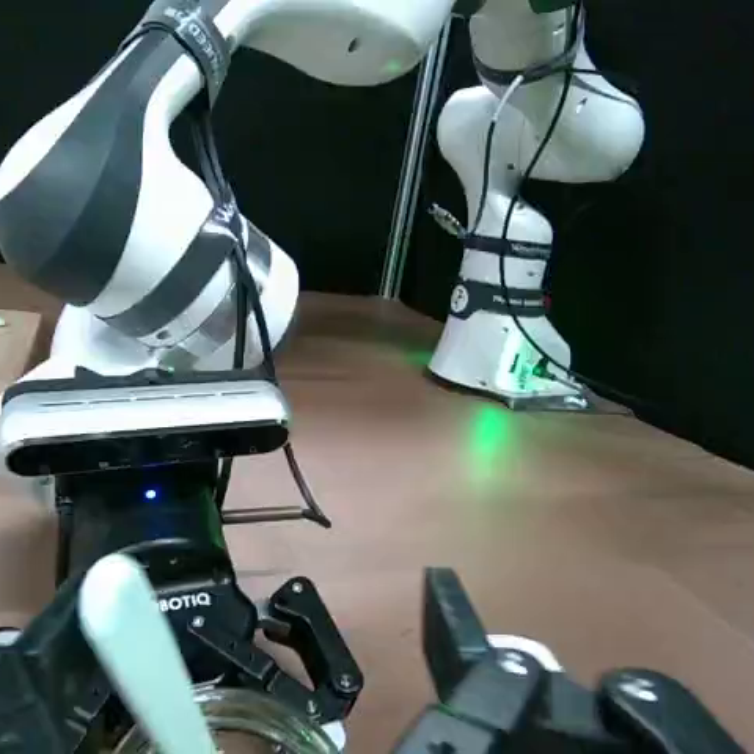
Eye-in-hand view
Left or right of the gripper: the jar at [248, 723]?
left

How much approach distance remains between the fingertips and the jar at [248, 723], in inches? Just the number.
1.4

